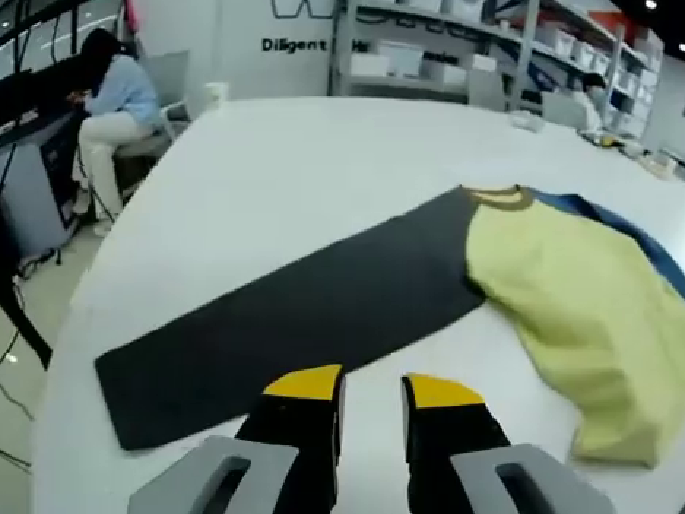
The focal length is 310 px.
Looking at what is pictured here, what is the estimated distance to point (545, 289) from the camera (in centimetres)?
23.3

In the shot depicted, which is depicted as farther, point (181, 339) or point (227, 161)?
point (227, 161)

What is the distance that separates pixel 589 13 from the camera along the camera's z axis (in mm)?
1992

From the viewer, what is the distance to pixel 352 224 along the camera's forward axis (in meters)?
0.351

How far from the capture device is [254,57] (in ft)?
6.773

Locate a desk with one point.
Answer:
(32, 196)

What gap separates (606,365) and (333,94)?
2.618 meters

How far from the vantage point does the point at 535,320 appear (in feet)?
0.717

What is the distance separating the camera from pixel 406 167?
0.490 metres

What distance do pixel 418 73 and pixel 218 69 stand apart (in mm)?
1615

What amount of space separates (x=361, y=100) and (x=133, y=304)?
94.8 centimetres

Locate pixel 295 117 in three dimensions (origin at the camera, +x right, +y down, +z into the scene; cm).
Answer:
(-12.3, -34.3, 71.0)

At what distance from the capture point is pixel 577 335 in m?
0.189

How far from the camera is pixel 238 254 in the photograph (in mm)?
299

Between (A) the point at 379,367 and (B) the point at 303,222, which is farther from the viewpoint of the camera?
(B) the point at 303,222

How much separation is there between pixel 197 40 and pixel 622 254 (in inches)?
102.16

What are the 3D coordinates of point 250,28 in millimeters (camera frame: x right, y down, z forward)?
(-792, -1783, 1894)

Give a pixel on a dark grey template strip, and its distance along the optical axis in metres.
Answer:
(279, 324), 0.230 metres

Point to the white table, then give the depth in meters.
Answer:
(266, 178), 0.430 meters

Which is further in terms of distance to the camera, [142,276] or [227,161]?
[227,161]
